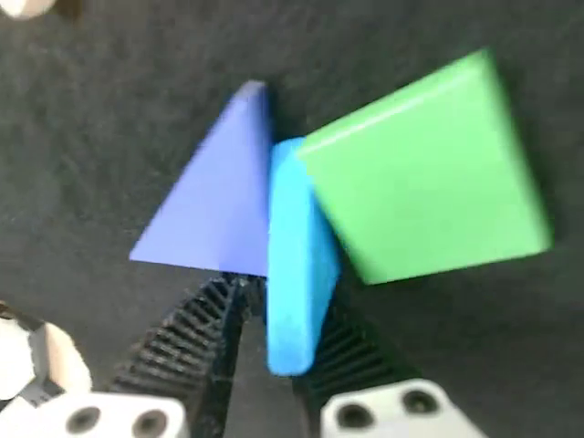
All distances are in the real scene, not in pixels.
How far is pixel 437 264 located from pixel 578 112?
43 mm

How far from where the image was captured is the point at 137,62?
0.10 m

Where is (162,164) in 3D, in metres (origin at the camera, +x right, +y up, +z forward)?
(-0.036, 0.014, 0.122)

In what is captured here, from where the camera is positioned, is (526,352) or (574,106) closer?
(574,106)

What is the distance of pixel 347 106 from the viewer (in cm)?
9.3

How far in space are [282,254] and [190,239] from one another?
0.121ft

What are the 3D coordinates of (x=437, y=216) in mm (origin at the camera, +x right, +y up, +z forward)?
(34, -1, 94)

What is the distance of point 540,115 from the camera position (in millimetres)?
81

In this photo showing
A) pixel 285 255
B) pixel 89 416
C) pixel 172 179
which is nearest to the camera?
pixel 89 416

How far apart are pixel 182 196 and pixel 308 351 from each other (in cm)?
5.3

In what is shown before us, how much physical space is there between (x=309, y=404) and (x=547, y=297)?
0.212ft

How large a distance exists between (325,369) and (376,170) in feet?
0.15

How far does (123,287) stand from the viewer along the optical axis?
0.17 metres

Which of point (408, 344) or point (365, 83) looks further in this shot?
point (408, 344)

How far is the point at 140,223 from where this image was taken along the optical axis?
14.0cm

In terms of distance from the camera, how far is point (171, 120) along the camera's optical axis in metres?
0.11

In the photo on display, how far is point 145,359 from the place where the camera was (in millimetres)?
90

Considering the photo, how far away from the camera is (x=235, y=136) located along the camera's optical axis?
9.8cm

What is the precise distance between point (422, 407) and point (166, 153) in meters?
0.09

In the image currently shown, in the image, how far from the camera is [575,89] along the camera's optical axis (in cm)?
7.6

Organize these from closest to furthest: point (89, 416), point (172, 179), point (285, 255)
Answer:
1. point (89, 416)
2. point (285, 255)
3. point (172, 179)

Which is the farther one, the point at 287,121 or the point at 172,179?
the point at 172,179

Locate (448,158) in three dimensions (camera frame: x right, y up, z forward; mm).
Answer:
(33, 11, 85)
